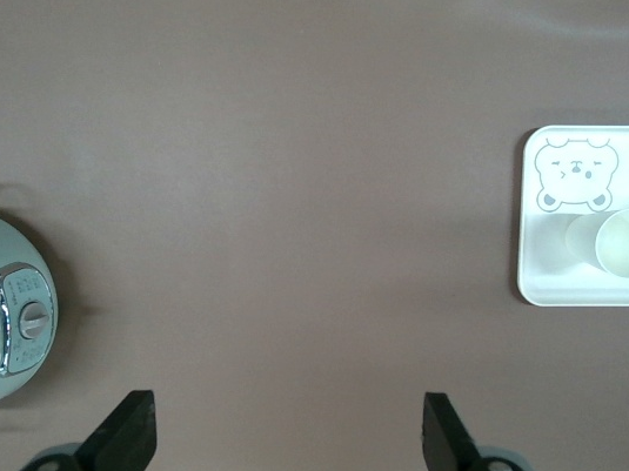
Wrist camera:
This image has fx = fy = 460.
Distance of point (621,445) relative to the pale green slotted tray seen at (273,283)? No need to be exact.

I can't answer that: there isn't a pale green slotted tray in the photo.

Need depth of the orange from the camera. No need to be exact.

This photo doesn't show any orange.

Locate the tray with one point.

(543,281)

